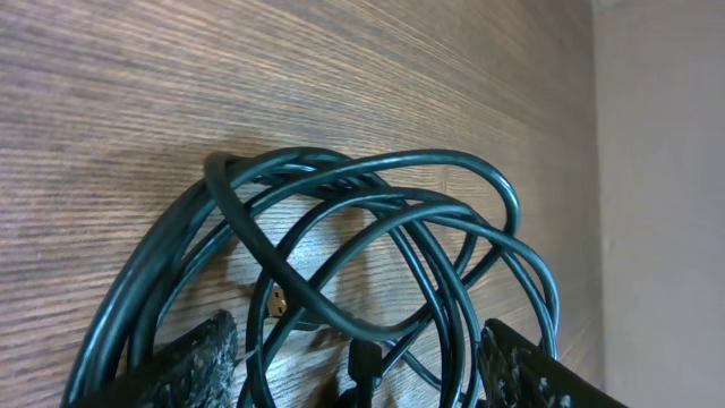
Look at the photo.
[request] Of the point at 44,54 and the point at 257,364, which one is farther from the camera?
[reply] point at 257,364
[request] Of the point at 292,349 and the point at 700,57, which one is farther from the camera?
[reply] point at 700,57
[request] Of the point at 361,170 and the point at 432,127, which one is farther from the camera?
[reply] point at 432,127
[request] please estimate depth for the point at 239,326
I need it in centimeters. Just the number.
[reply] 13.7
[request] how far away is the point at 239,326 from the point at 432,127
I need it in centimeters. Just the number.
[reply] 16.3
[request] How far off is the point at 292,349 from the point at 361,170? I need it in centimeters. Just the number.
[reply] 8.2
